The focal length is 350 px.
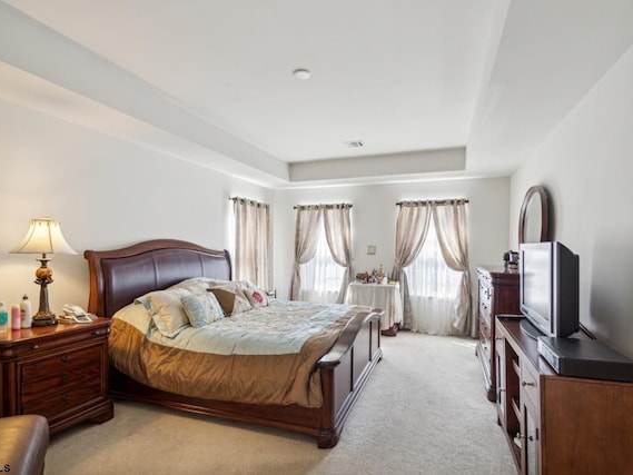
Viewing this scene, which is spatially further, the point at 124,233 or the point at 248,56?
the point at 124,233

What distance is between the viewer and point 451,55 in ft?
8.35

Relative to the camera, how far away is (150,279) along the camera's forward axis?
362 cm

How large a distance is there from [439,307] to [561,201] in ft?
10.00

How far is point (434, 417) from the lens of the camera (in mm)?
2927

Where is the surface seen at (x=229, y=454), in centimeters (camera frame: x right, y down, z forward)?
(-59, 147, 239)

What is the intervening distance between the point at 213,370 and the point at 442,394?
2.15 meters

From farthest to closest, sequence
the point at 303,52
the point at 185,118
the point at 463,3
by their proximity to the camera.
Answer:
1. the point at 185,118
2. the point at 303,52
3. the point at 463,3

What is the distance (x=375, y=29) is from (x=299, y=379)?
241 cm

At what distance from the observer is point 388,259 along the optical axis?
5971 mm

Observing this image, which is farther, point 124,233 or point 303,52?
point 124,233

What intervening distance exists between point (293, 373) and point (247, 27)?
2.35m

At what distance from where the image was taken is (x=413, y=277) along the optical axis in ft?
19.1

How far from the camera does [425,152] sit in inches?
203

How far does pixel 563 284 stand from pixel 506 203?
12.7 feet

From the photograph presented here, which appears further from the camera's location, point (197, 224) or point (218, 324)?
point (197, 224)

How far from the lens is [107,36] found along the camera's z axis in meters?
2.29

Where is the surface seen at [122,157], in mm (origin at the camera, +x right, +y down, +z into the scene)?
(-1971, -814, 3567)

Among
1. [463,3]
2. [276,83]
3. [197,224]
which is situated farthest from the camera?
[197,224]

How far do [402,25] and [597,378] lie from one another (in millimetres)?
2152

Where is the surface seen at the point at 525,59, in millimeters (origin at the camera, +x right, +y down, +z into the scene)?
(1169, -995, 1988)

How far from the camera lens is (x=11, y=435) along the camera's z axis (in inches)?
62.9

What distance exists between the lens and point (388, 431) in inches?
107
